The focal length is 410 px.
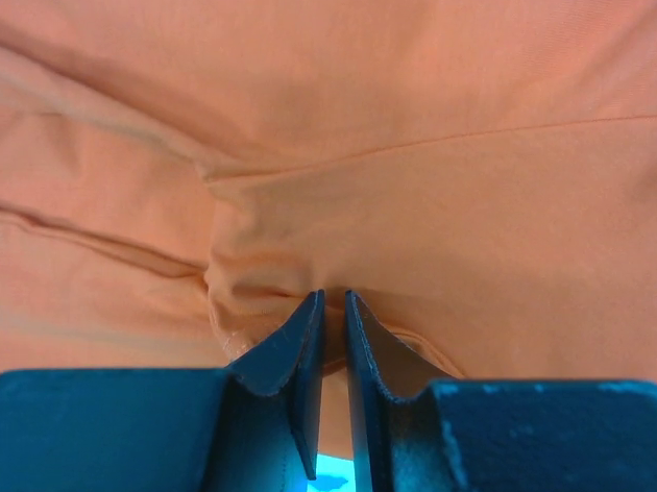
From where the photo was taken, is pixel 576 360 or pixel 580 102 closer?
pixel 580 102

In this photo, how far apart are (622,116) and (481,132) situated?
43 mm

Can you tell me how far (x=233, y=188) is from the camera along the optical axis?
149 millimetres

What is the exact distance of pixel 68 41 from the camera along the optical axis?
150 millimetres

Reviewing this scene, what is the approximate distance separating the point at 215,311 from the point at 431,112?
0.351ft

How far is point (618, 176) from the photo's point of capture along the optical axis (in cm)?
13.1

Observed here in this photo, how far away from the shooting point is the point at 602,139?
0.423ft

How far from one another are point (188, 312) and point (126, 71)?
9.4 cm

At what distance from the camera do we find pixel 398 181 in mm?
144

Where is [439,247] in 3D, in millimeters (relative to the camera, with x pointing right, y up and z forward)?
(40, -1, 148)

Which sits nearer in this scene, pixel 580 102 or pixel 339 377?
pixel 580 102

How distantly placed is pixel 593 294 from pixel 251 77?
0.143 meters

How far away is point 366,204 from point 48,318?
153 mm

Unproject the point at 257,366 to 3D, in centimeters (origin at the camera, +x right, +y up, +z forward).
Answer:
(-1.4, -2.4, 8.2)

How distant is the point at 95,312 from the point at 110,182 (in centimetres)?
5.9

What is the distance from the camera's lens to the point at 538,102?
0.425ft

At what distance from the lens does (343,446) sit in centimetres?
17.3

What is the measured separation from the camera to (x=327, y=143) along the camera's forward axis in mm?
144

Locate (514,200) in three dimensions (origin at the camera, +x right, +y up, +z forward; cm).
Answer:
(6.4, 1.6, 13.9)

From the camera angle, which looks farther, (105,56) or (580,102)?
(105,56)

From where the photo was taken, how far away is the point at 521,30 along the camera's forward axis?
12.5 centimetres
